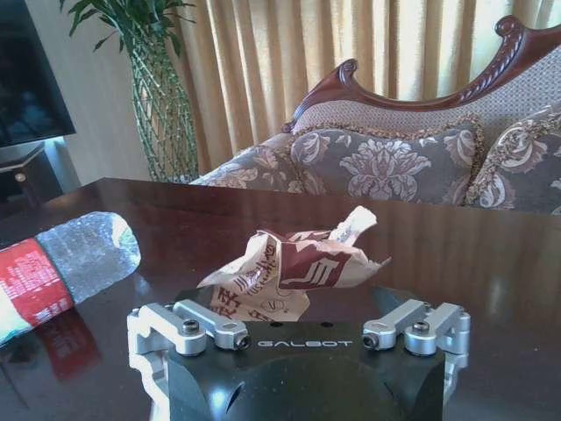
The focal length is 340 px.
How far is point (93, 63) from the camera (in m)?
2.335
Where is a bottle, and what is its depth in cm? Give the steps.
Position in the image: (59, 267)
Edge pixels: (41, 233), (74, 304)
Size in the image = sqrt((74 - 41)^2 + (304 - 233)^2) = 78 px
Actual size ≈ 6.1 cm
Distance = focal length * actual size / size in the image = 340 * 6.1 / 78 = 26.6 cm
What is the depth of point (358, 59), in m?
1.921
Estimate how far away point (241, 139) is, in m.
2.504
